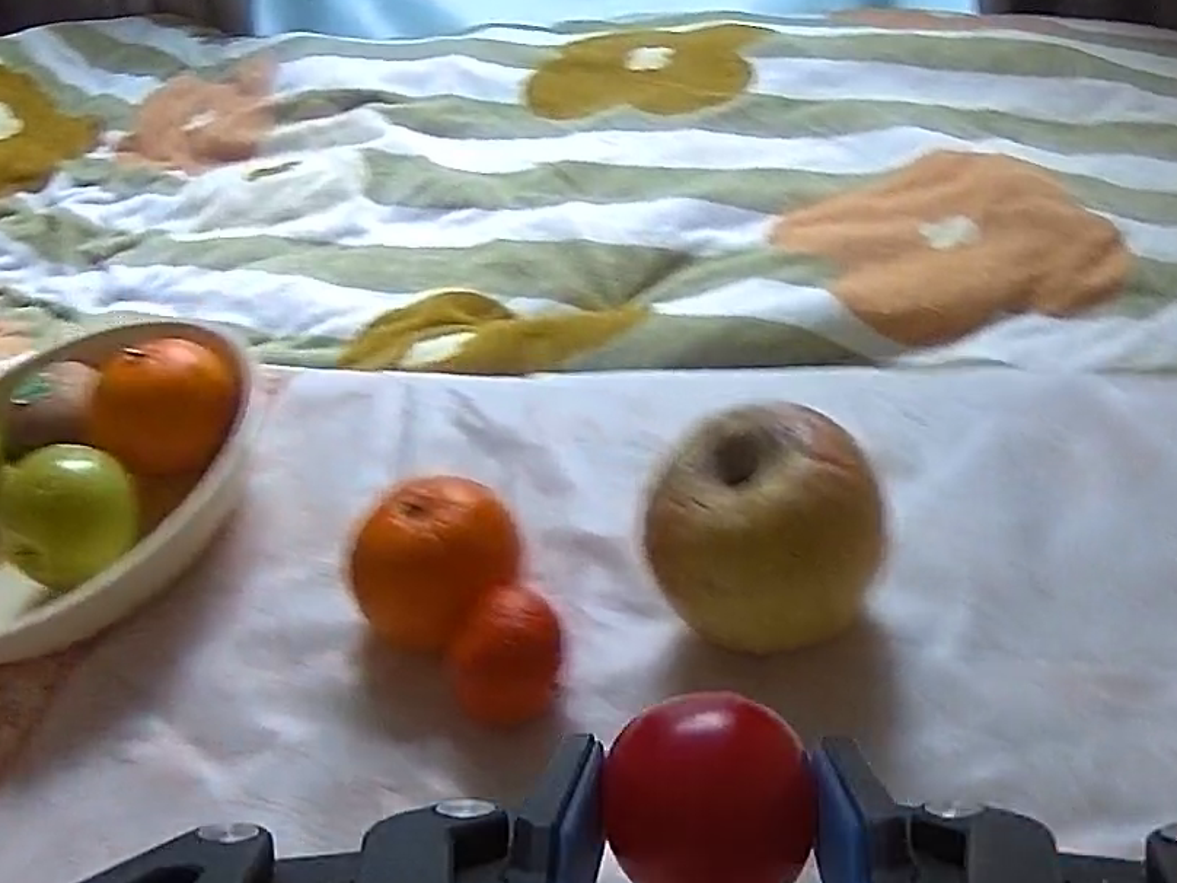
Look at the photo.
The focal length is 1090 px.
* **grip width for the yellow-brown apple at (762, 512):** 68 mm
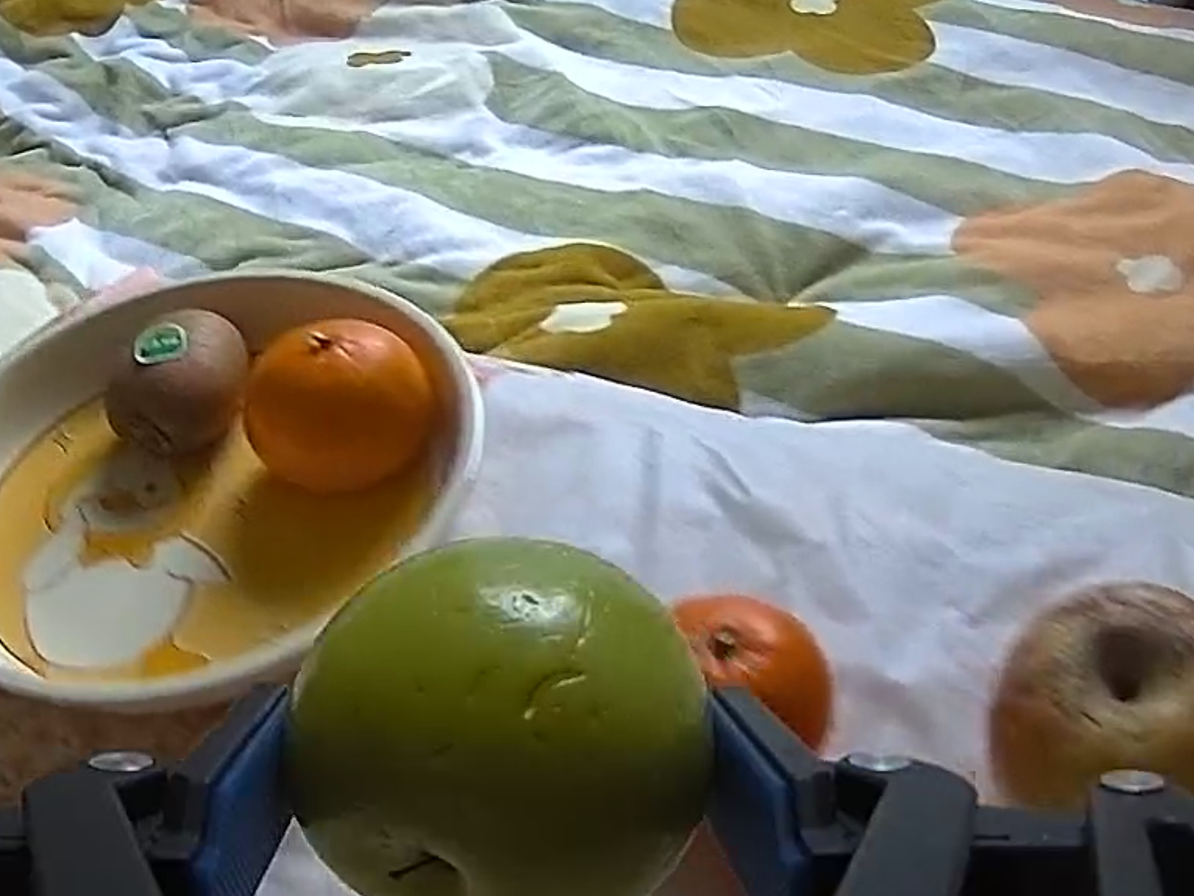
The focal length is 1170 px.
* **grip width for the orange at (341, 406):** 62 mm
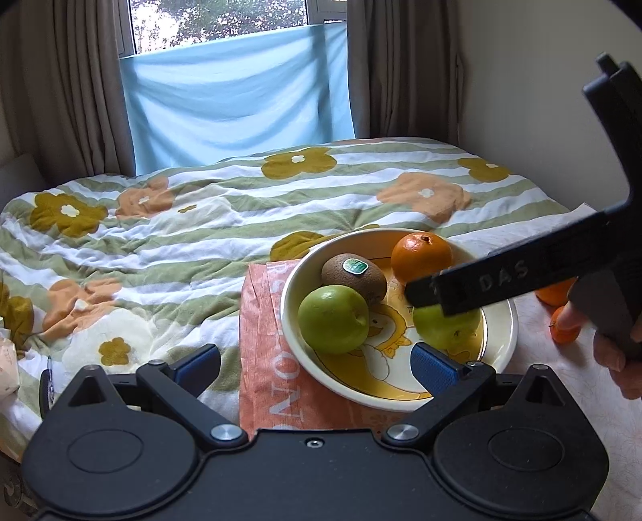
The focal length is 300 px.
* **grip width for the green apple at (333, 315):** 52 mm
